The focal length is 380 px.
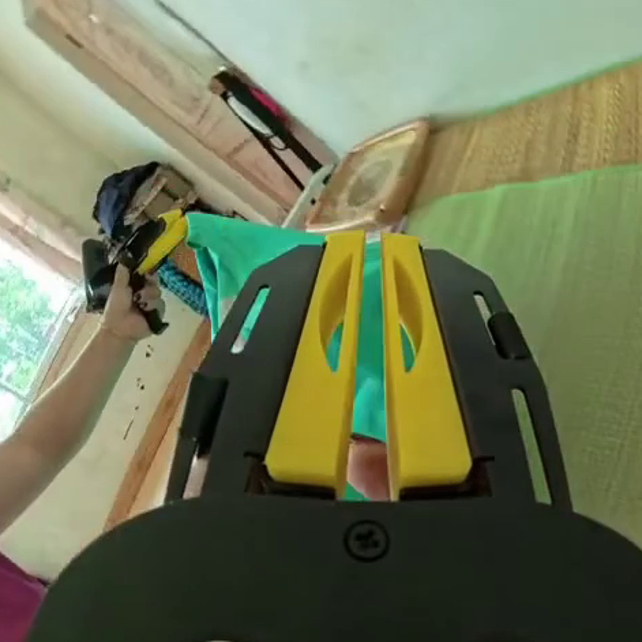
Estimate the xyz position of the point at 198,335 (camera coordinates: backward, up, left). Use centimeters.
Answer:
(-296.8, -13.4, 96.0)

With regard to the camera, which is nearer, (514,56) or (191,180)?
(514,56)

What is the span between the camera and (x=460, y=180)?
664mm

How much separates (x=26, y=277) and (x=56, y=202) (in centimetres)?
64.8

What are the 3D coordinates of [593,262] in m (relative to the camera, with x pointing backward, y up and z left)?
(-0.386, 0.059, -0.329)

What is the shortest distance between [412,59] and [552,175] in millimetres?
409

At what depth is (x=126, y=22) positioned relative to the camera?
101.7 cm

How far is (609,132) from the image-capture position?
1.364 ft

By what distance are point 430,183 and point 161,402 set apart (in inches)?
110.50

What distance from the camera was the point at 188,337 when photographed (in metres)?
2.951

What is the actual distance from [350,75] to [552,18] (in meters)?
0.498

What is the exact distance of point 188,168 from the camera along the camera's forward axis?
1.893 meters

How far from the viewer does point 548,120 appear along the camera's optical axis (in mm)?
528

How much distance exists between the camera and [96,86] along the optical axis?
1516 mm

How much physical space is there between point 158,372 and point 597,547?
314.2 cm

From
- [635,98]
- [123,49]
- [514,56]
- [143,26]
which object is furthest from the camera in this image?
[123,49]

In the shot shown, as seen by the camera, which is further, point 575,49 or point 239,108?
point 239,108

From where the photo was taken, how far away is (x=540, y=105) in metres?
0.557

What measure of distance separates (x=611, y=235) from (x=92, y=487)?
137.98 inches

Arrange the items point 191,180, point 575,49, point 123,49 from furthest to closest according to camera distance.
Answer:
point 191,180
point 123,49
point 575,49

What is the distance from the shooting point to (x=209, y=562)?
0.162 ft

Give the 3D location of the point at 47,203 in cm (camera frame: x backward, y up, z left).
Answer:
(-230.0, 73.1, 199.0)

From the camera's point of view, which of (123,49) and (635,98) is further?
(123,49)
